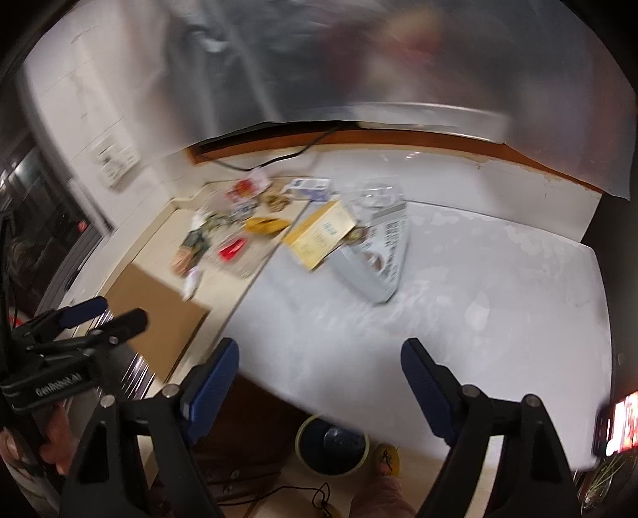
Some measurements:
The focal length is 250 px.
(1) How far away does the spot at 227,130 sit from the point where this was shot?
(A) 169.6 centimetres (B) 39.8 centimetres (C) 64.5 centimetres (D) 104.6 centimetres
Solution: (B)
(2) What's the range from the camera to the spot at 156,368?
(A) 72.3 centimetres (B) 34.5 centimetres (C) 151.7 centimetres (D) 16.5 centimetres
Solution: (B)
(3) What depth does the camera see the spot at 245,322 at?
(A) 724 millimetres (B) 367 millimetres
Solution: (B)
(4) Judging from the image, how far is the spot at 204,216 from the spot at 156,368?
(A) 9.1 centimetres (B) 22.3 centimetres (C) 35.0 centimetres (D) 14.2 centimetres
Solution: (C)
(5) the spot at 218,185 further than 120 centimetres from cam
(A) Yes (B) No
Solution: (B)
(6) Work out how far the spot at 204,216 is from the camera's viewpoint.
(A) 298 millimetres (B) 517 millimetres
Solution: (B)
